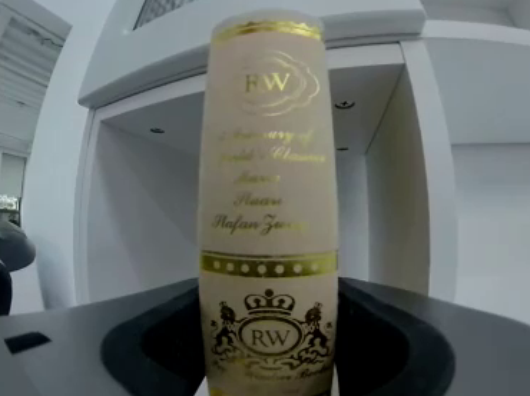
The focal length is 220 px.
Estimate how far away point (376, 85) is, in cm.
12.9
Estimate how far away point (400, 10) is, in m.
0.092
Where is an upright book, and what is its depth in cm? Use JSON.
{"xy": [268, 183], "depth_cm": 6.3}
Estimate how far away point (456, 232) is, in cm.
8.5
